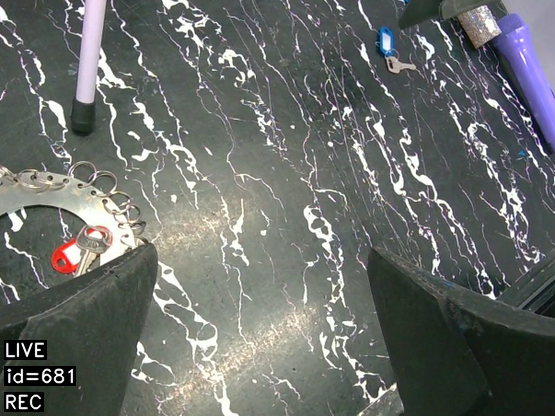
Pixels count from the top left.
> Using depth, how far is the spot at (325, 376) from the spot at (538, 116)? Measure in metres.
0.543 meters
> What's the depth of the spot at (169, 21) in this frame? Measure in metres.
0.370 meters
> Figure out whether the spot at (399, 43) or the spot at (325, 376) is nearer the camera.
the spot at (325, 376)
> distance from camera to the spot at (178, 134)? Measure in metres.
0.341 meters
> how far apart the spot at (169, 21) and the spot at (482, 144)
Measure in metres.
0.450 meters
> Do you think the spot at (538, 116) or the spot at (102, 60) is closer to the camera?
the spot at (102, 60)
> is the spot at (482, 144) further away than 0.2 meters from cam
yes
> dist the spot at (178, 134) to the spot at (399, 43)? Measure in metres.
0.355 meters
